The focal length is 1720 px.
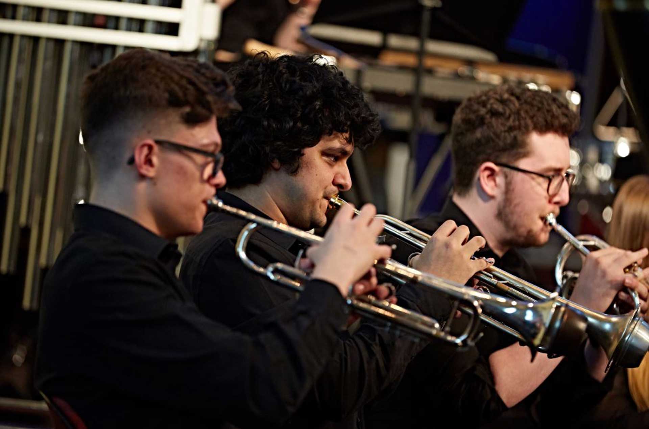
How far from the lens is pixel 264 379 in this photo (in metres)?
3.75

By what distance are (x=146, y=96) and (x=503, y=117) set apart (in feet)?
11.6

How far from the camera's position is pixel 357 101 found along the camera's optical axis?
216 inches

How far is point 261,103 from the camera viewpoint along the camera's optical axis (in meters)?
5.39

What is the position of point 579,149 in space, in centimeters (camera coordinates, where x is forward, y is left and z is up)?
(1586, -236, 60)

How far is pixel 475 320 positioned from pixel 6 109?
4.47 metres

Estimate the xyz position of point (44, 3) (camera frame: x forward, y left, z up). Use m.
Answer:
(8.29, 1.35, 1.02)

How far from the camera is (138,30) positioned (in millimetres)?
8367

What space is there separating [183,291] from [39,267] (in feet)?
14.3

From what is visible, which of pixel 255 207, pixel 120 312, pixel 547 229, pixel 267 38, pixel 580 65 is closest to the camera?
pixel 120 312

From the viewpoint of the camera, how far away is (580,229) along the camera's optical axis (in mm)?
13883

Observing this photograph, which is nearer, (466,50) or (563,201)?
(563,201)

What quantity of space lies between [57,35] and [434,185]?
10145mm

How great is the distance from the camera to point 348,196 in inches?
455

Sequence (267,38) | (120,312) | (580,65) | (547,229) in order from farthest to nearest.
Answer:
1. (580,65)
2. (267,38)
3. (547,229)
4. (120,312)

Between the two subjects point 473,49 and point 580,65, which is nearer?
point 473,49

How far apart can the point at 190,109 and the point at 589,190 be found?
33.9 feet

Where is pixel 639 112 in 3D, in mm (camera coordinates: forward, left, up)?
(2998, -551, 178)

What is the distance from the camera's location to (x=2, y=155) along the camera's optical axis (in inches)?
331

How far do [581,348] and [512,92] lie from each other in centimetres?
128

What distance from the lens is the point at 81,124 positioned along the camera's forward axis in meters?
4.43

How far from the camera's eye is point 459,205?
7461mm

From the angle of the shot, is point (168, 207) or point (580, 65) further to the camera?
point (580, 65)
